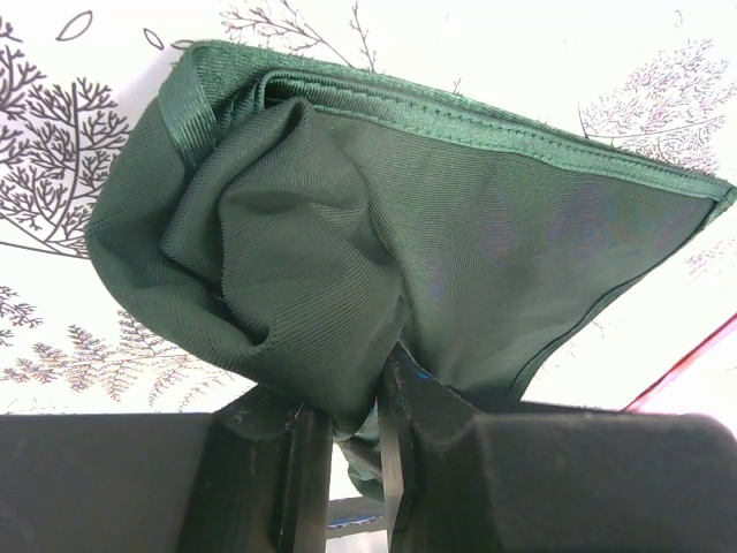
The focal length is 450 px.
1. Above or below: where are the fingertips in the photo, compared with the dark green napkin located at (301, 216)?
below
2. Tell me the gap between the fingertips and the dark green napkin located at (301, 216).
6.3 centimeters
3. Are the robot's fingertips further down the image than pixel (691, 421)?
no
